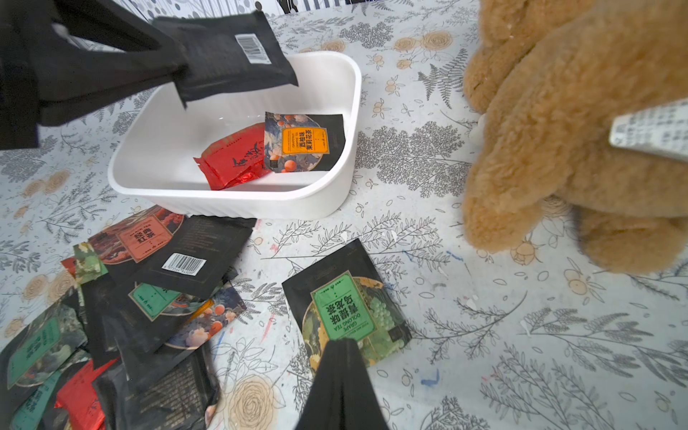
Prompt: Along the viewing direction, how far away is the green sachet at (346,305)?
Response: 19.6 centimetres from the camera.

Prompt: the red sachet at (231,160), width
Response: Just about 6.7 centimetres.

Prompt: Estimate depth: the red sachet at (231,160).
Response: Looks like 25.4 centimetres.

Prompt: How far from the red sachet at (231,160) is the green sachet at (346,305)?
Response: They're about 18.1 centimetres apart.

